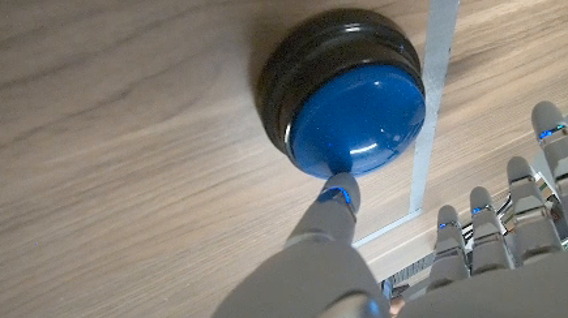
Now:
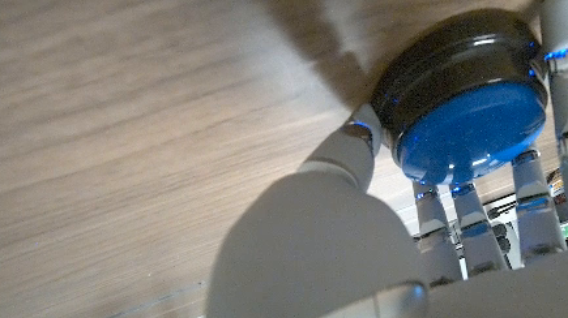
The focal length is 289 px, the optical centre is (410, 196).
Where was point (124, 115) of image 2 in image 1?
out of view
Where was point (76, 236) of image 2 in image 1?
out of view
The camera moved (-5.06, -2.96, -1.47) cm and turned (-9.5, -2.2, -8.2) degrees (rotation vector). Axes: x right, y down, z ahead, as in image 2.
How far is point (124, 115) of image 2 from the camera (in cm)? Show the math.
Match in image 1: out of view, so can't triangulate
Depth ~ 9.9 cm
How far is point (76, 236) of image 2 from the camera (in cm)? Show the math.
Match in image 1: out of view, so can't triangulate
Depth ~ 15.6 cm
